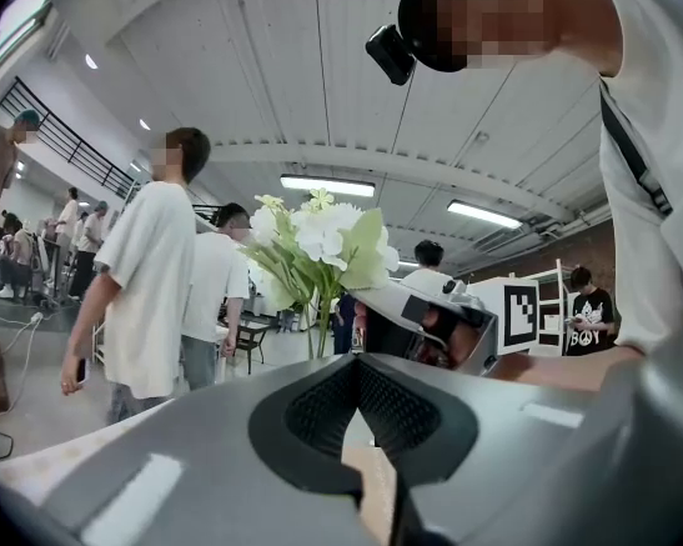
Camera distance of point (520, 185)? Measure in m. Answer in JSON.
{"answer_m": 1.78}
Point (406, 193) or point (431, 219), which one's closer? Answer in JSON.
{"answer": "point (406, 193)"}
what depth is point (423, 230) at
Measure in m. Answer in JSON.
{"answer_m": 3.76}
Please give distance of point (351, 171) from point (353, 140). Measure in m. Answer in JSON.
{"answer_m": 0.57}
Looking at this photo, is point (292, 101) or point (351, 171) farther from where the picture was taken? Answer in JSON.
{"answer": "point (351, 171)"}
